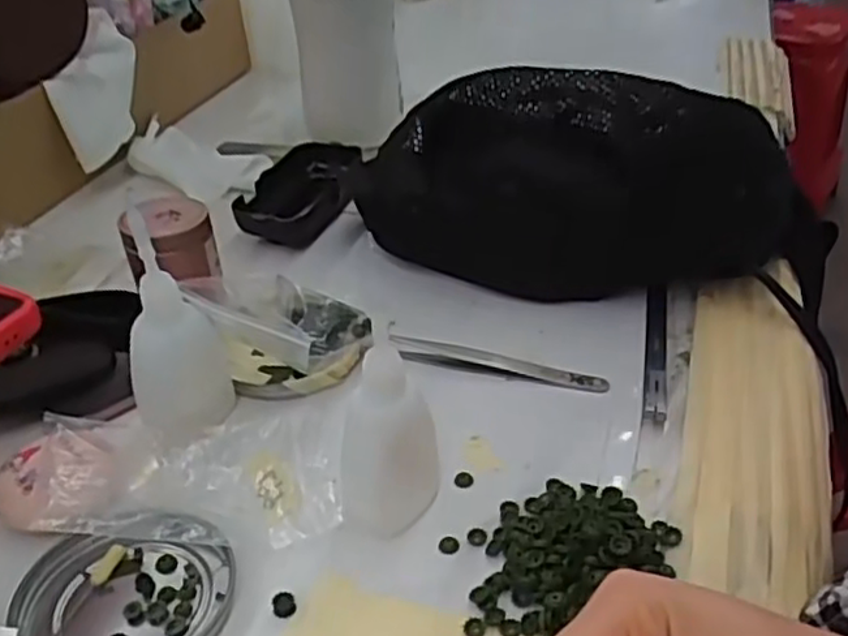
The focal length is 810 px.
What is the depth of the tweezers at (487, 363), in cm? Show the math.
Opposite edges: (392, 341), (609, 387)
True size parallel to the image plane ≈ 11.4 cm
Size in the image = sqrt((609 - 392)^2 + (387 - 341)^2) = 222 px
Depth = focal length * true size / size in the image = 810 * 11.4 / 222 = 41.6 cm
